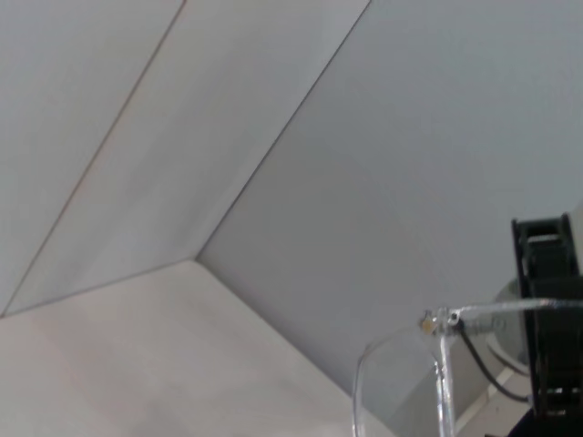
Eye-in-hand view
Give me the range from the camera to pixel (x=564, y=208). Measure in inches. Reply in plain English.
Pixel (x=564, y=208) is at a depth of 28 inches.

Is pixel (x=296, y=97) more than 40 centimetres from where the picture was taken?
yep

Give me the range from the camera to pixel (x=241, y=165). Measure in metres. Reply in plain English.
From the viewpoint of this photo, pixel (x=241, y=165) is 0.74 metres away.

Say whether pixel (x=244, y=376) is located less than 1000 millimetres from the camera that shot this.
yep

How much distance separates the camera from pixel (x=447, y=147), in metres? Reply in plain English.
From where the picture was taken, pixel (x=447, y=147) is about 0.73 metres away.

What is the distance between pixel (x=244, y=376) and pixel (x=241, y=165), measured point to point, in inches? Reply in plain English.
Going straight from pixel (x=244, y=376) to pixel (x=241, y=165) covers 11 inches.

